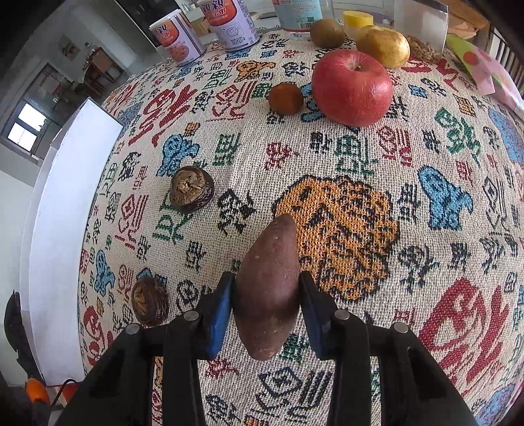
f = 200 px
How wide do my fingers need to spread to hold the brown sweet potato at (269, 292)? 0.033 m
Of the two, the brown sweet potato at (269, 292) and the small brown fruit at (286, 98), which one is farther back? The small brown fruit
Give me the range from the camera to the red apple at (352, 87). 0.099 m
